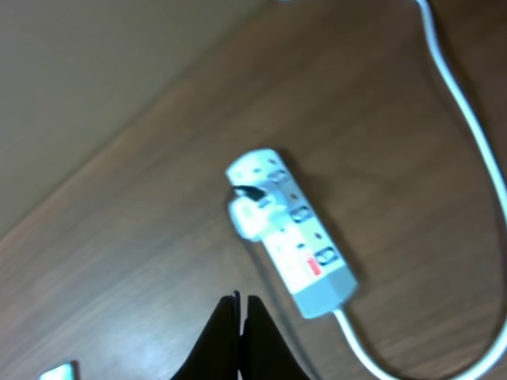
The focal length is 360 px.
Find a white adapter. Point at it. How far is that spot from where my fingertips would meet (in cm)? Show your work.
Where the fingertips would meet: pixel (241, 312), depth ~ 9.5 cm
White adapter: pixel (273, 215), depth ~ 37.9 cm
Forward = object depth - fingertip depth = 37.9 - 9.5 = 28.4 cm
Right of the fingertips ~ 3.3 cm
Down from the fingertips ~ 0.1 cm
Distance = sqrt(forward**2 + right**2 + down**2) = sqrt(28.4**2 + 3.3**2 + 0.1**2) = 28.6 cm
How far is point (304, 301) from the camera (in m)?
0.366
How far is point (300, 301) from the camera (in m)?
0.368
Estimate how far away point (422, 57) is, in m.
0.410
